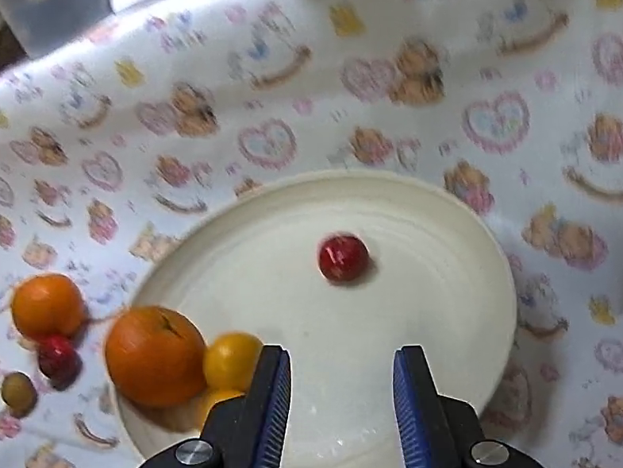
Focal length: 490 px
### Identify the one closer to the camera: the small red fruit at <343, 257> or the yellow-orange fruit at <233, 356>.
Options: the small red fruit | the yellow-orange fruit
the yellow-orange fruit

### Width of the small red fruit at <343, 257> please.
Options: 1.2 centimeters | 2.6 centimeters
2.6 centimeters

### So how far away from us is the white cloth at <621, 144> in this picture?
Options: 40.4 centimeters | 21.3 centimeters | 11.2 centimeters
21.3 centimeters

